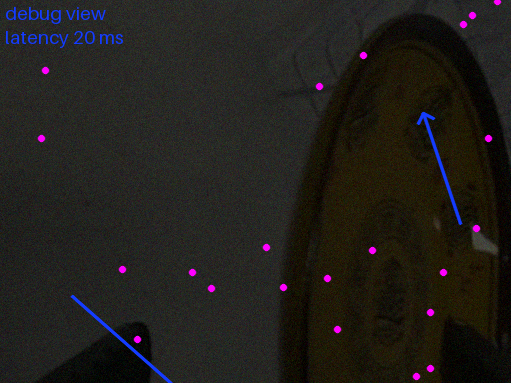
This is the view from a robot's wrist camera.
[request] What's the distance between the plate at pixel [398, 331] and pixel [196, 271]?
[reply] 18.6 cm
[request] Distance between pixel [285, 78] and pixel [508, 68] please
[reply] 25.7 cm
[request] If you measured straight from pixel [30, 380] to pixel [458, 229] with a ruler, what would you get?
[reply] 19.7 cm
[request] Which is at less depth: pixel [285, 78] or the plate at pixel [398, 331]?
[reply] the plate at pixel [398, 331]
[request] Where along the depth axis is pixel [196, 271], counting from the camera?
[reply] 38.9 cm
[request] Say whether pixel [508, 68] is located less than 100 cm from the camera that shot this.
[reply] yep
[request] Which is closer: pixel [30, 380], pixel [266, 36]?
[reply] pixel [30, 380]
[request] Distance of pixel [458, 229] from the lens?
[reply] 23.7 cm
